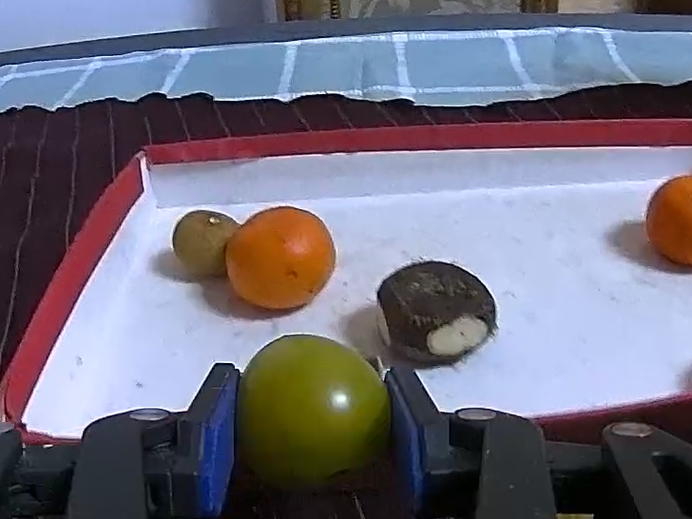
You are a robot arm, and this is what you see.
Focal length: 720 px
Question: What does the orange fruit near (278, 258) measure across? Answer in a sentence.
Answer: The physical width of the orange fruit near (278, 258) comes out to 4.2 centimetres.

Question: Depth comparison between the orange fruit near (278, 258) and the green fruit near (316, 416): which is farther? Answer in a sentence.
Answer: Between the orange fruit near (278, 258) and the green fruit near (316, 416), the object deeper in the scene is the orange fruit.

